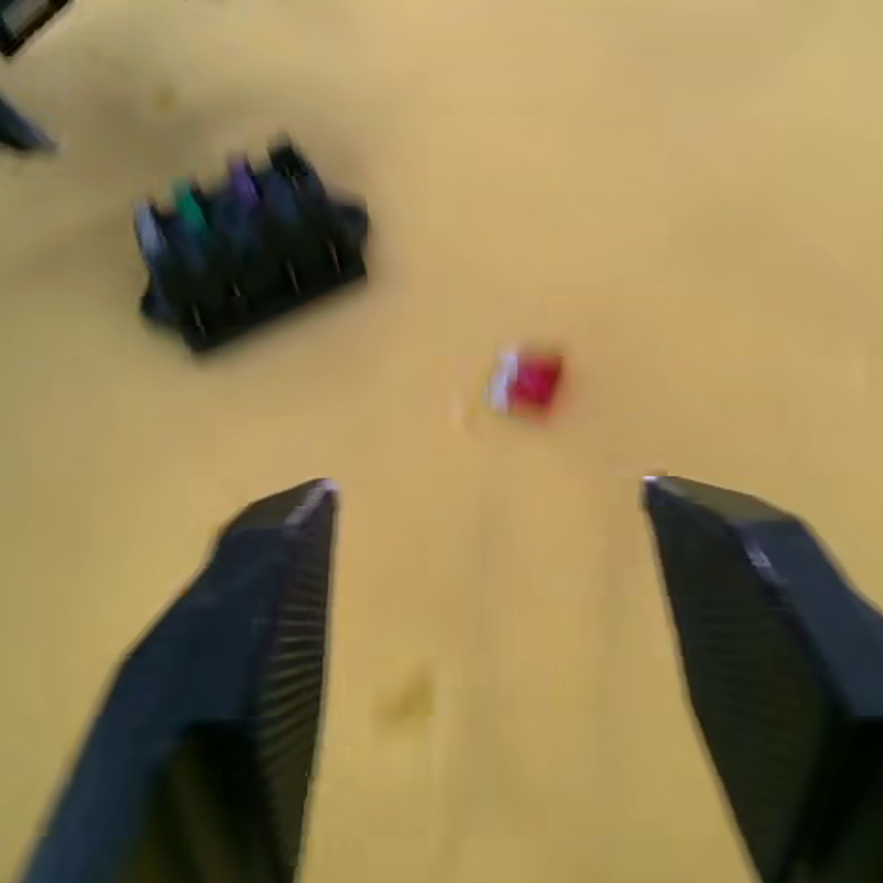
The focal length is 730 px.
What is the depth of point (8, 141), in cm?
23.1
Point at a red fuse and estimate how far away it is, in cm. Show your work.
Position in the image: (525, 381)
Opposite edges: (494, 380), (560, 383)
Apparent size = sqrt((560 - 494)^2 + (383 - 380)^2) = 66 px
True size ≈ 1.9 cm
Distance from the camera = focal length * true size / apparent size = 730 * 1.9 / 66 = 21.0 cm
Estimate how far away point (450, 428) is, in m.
0.216
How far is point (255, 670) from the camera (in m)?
0.060
